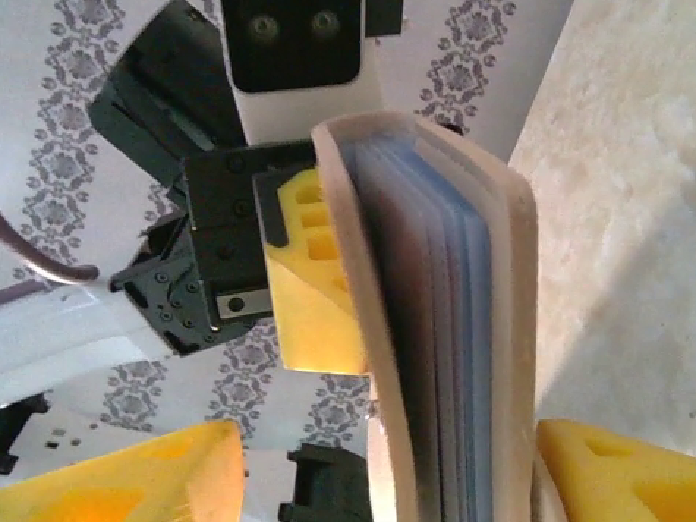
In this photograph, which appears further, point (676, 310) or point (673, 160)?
point (673, 160)

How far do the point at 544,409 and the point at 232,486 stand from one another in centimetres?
35.8

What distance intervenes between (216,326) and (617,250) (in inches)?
10.67

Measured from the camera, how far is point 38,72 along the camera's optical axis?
0.636 meters

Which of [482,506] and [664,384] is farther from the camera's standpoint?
[664,384]

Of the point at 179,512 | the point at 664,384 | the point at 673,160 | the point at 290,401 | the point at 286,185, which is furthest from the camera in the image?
the point at 290,401

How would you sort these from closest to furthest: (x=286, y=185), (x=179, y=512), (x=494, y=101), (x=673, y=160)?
1. (x=179, y=512)
2. (x=286, y=185)
3. (x=673, y=160)
4. (x=494, y=101)

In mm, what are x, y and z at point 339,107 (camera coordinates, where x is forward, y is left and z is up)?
(190, 3, 51)

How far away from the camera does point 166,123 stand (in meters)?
0.249

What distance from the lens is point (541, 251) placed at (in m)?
0.476

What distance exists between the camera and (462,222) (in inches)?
2.68

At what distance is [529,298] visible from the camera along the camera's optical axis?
6.7 cm

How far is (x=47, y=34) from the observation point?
0.621m

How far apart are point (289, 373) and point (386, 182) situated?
72.4 centimetres

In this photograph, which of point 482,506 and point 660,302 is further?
point 660,302

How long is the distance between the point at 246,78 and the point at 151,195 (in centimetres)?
55.2

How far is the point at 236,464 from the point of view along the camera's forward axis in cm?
9.5

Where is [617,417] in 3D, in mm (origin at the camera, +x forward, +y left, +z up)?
(324, -154, -89)

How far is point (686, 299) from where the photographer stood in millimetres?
293

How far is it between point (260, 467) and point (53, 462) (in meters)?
0.140

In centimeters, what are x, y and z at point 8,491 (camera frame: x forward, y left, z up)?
(7.3, 4.1, -2.8)

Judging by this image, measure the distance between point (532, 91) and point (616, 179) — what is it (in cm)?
29.5

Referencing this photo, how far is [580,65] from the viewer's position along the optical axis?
494 mm
